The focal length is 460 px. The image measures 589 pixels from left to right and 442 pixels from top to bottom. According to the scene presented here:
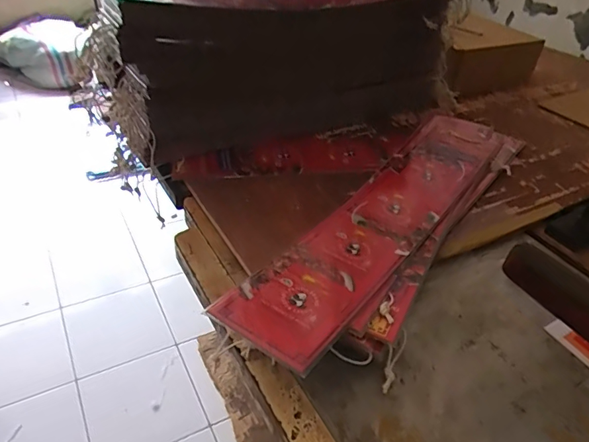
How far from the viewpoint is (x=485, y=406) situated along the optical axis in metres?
0.424

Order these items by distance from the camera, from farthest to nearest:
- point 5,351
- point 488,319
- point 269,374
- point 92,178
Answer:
point 92,178 → point 5,351 → point 488,319 → point 269,374

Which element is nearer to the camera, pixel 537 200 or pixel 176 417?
pixel 537 200

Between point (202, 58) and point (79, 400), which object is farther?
point (79, 400)

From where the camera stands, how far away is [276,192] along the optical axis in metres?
0.662

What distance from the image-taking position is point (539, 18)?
184.6 cm

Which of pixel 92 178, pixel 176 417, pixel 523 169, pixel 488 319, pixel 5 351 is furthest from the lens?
pixel 92 178

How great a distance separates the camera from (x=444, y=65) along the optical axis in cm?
92.5

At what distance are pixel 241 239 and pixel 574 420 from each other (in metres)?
0.407

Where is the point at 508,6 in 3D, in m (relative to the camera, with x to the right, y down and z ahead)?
(0.904, -0.907, 1.958)

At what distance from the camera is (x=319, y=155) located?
0.737m

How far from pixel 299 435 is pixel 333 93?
641mm

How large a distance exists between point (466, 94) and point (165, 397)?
3.801 ft

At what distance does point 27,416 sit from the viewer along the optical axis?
4.241ft

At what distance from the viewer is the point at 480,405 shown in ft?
1.390

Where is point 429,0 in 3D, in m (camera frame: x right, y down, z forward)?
(0.237, -0.385, 0.810)

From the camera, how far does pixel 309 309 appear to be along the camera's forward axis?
0.430m

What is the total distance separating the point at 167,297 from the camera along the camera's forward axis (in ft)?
5.445

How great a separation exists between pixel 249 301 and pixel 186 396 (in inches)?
42.95

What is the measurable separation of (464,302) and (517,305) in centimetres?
6.2

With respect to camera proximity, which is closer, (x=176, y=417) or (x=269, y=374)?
(x=269, y=374)

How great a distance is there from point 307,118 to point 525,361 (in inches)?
22.01

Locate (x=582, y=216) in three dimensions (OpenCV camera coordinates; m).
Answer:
(0.398, -0.006, 0.639)
